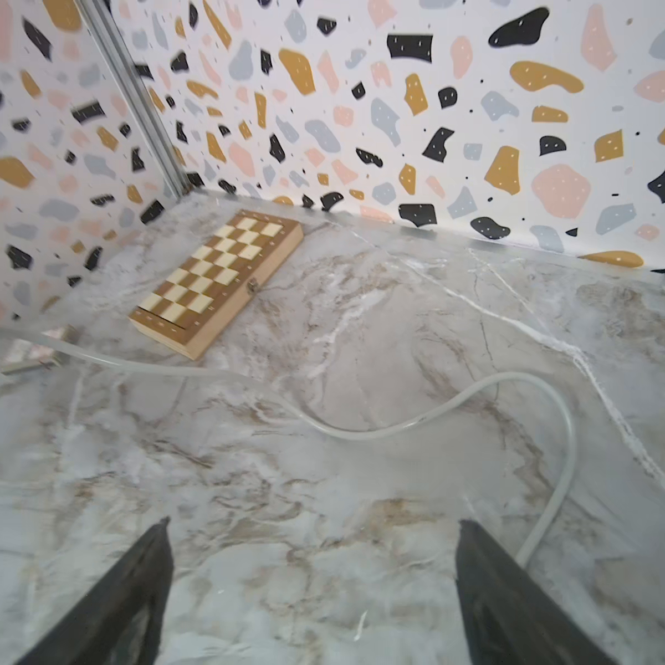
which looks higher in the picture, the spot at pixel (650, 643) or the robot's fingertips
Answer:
the robot's fingertips
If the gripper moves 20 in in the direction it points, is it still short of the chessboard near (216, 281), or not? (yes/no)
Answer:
no
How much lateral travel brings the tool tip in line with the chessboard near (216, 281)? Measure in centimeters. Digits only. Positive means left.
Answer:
13.4
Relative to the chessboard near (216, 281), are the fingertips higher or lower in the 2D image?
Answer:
lower
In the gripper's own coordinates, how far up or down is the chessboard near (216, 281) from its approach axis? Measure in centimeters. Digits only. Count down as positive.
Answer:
8.0
